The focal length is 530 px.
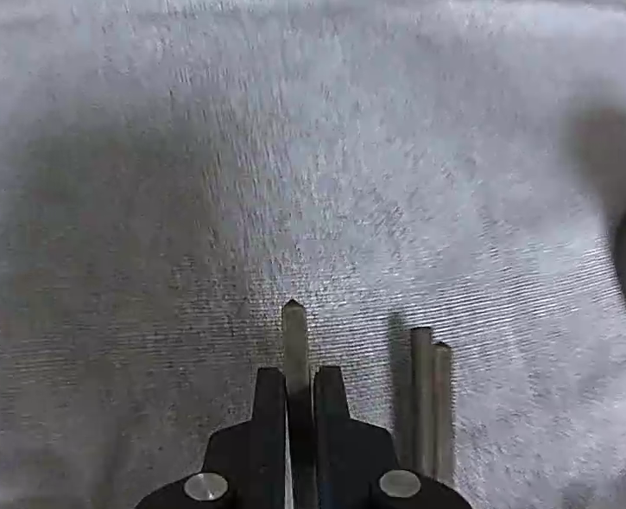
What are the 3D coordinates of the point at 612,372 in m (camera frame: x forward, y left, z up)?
(0.182, -0.118, -0.046)

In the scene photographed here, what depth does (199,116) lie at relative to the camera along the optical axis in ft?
0.585

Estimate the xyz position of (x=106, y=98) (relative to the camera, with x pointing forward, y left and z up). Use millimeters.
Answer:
(173, 73, 56)

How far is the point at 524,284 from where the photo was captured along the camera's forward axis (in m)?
0.185

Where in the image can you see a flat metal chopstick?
(295,335)

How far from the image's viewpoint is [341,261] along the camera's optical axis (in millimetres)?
172

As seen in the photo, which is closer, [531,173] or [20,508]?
[20,508]

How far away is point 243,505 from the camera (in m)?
0.080

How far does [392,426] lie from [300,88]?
4.87 inches

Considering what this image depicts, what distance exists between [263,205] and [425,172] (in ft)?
0.203

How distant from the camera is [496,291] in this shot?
0.594 feet

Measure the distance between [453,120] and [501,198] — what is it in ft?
0.120

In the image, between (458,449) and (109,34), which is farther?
(109,34)

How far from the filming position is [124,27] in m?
0.185

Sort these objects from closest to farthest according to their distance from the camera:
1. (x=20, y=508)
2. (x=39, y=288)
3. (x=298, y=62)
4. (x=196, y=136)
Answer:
(x=20, y=508) → (x=39, y=288) → (x=196, y=136) → (x=298, y=62)

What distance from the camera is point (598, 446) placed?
170mm

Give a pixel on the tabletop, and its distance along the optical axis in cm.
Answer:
[117, 85], 17.6 cm

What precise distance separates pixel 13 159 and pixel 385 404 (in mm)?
147

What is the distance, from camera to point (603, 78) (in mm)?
240
